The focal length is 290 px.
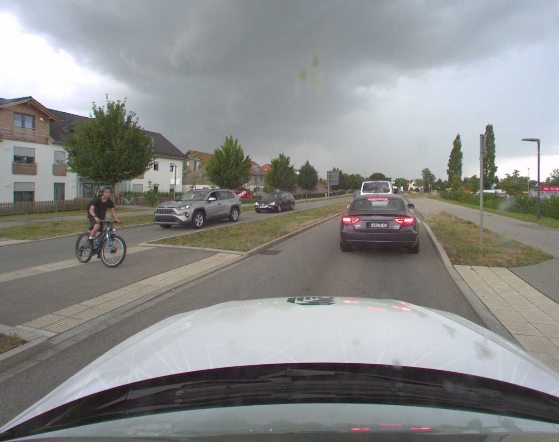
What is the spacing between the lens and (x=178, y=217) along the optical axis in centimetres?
1173

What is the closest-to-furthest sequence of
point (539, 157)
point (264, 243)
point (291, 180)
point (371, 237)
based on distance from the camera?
point (371, 237) → point (264, 243) → point (539, 157) → point (291, 180)

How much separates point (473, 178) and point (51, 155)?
2071 inches

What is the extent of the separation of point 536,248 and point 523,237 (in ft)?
7.94

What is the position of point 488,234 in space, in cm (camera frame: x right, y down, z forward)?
(659, 43, 862)

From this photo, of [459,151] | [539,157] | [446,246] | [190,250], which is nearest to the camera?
[446,246]

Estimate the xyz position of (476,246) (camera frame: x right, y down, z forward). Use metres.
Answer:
(4.50, 0.59, 6.28)

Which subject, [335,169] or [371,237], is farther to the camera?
[335,169]

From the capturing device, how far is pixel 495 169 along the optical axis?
62.0m

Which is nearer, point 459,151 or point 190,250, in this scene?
point 190,250

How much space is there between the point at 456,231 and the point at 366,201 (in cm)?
435

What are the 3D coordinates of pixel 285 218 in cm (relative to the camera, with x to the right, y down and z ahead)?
(38, -13, 1449)

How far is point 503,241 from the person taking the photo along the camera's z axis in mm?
6738

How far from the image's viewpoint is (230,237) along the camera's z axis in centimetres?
925

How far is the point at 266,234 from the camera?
32.0ft

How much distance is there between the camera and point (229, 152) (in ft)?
89.4

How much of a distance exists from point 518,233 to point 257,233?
8549mm

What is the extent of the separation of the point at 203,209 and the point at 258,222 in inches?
94.5

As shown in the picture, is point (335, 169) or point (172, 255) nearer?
point (172, 255)

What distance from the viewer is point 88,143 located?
15.9m

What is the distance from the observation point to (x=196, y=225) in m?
12.1

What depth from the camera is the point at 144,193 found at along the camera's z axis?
32.2 m

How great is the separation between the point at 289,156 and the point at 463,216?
2710cm
